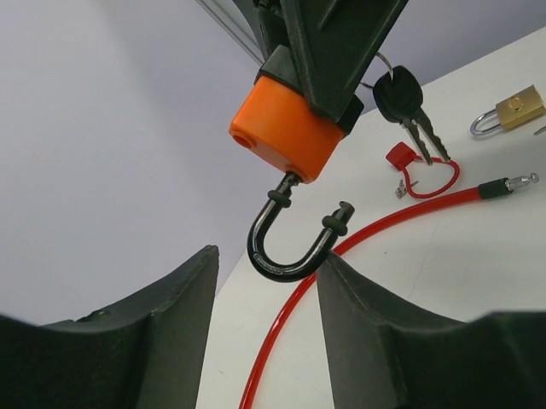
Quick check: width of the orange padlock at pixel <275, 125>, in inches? Approximately 1.6 inches
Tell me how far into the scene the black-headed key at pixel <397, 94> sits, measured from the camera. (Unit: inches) Approximately 5.8 inches
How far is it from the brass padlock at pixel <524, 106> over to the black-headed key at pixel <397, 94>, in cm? Approximately 29.9 centimetres
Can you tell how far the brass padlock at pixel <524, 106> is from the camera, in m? Approximately 0.351 metres
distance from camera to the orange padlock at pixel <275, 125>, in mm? Approximately 127 millimetres
